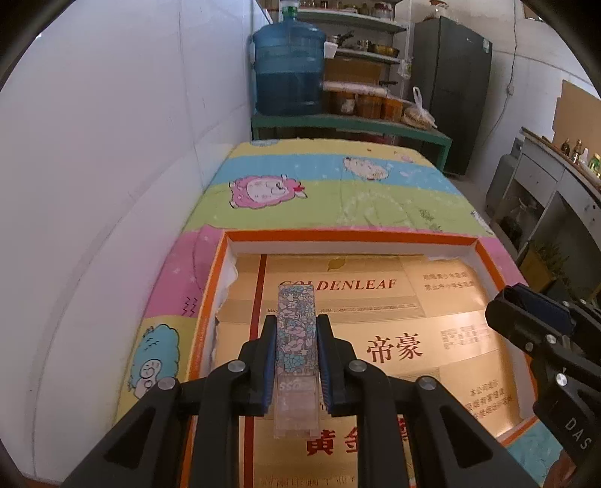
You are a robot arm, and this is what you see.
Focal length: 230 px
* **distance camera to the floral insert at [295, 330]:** 10.8 centimetres.
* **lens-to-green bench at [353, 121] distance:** 70.7 centimetres.
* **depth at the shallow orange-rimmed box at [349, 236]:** 22.6 centimetres.
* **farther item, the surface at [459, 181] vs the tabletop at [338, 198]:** The surface at [459, 181].
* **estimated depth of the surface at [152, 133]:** 19.5 centimetres.
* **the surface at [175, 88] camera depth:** 21.6 centimetres.
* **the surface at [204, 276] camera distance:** 22.3 centimetres.
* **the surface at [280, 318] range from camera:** 11.2 centimetres.
